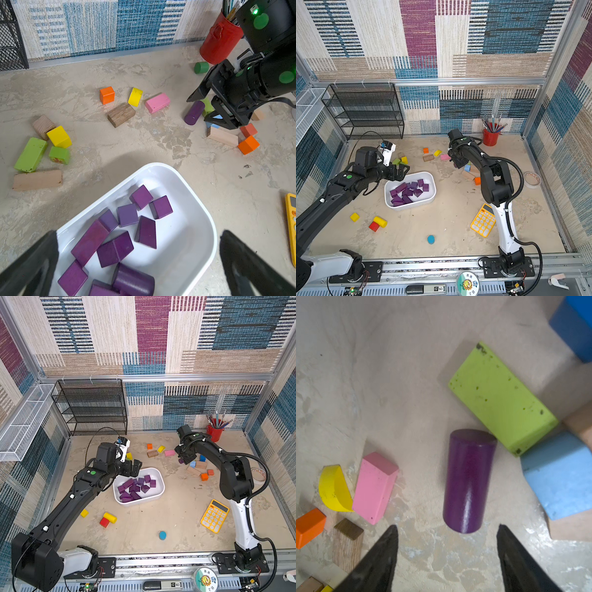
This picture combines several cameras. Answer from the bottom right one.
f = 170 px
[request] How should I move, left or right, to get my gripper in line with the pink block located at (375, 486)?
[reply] left
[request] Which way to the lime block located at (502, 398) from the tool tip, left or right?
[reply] right
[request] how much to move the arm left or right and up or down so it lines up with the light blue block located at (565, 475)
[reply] 56mm right, 39mm up
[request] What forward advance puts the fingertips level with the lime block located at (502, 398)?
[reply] around 33mm
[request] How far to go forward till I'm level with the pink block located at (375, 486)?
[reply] around 53mm
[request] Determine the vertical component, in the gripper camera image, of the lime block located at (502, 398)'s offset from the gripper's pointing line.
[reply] 67mm up
